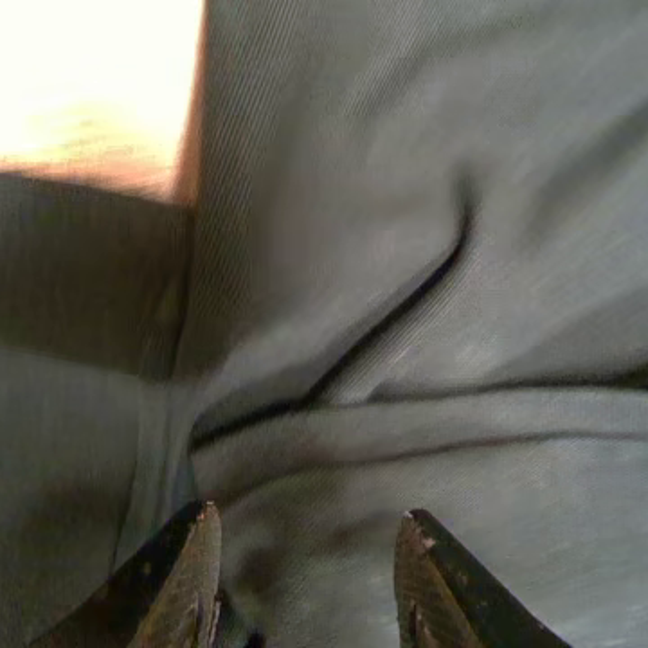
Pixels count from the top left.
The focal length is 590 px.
(1) Say whether the fabric at 539,218 is less than 20 centimetres from the pincer tips. Return a boolean.
Solution: true
